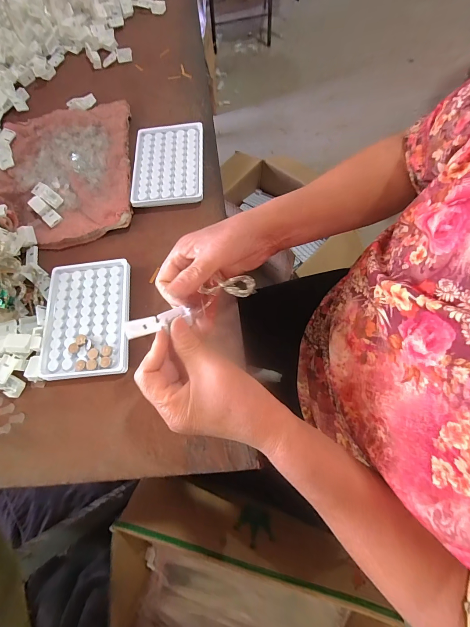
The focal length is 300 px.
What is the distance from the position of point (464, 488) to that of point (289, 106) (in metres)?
1.636

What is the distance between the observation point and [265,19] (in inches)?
55.28

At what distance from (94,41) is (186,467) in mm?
700

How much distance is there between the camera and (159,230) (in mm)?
371

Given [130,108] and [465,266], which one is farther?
[130,108]

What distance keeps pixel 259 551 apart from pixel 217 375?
0.408 m

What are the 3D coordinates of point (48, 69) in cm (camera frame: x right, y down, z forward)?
(-33.7, -44.0, 47.3)

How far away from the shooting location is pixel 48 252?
369 mm

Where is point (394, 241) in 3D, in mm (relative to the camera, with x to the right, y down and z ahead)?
(141, -68, 280)

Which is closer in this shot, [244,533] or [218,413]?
[218,413]

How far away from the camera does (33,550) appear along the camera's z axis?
438mm

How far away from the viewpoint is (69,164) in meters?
0.389

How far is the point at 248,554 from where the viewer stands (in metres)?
0.482

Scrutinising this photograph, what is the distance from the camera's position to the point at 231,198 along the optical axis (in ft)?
3.720

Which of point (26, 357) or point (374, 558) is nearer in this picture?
point (374, 558)

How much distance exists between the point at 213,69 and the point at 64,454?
5.777ft

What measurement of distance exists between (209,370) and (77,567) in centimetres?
65.0

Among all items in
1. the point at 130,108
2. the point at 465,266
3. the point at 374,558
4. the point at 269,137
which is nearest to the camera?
the point at 465,266

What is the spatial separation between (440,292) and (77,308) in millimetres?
339

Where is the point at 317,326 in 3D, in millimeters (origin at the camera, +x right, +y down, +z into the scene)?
(115, 15, 450)

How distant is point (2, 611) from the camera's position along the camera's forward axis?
35.0 cm

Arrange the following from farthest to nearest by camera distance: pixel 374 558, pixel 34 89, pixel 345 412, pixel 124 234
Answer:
pixel 34 89 > pixel 124 234 > pixel 345 412 > pixel 374 558

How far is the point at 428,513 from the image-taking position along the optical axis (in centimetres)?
21.8
